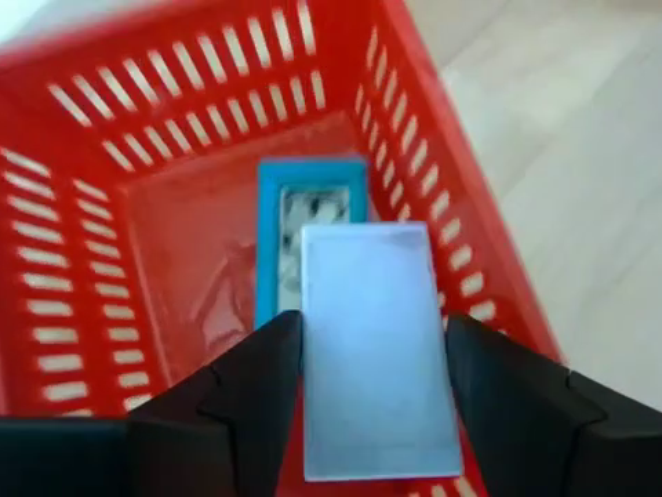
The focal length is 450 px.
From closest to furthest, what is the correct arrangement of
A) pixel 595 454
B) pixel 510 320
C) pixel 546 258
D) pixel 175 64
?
1. pixel 595 454
2. pixel 510 320
3. pixel 175 64
4. pixel 546 258

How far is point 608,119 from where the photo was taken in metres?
0.156

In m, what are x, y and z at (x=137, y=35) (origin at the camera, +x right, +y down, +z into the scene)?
(-0.048, -0.053, 0.111)

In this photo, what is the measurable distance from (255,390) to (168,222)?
0.331ft

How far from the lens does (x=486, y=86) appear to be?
162 mm

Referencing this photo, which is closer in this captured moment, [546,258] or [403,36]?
[403,36]

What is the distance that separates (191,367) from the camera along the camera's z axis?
0.465ft

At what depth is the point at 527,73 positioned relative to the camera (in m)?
0.162

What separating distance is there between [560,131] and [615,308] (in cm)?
6.3

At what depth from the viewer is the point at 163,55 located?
0.118 metres

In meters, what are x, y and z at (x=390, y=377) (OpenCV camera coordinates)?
(0.013, 0.028, 0.098)

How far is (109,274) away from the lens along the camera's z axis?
14.0 cm

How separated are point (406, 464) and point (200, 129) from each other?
0.116 meters

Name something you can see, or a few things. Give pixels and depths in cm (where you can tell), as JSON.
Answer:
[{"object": "pale-blue rectangle", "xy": [368, 296], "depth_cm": 10.5}, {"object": "red mesh basket", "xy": [53, 278]}]

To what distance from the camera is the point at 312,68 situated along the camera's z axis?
0.137 metres

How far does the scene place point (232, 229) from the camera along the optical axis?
15.2cm

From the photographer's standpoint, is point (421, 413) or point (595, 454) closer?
point (595, 454)

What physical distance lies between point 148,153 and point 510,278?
11.9cm
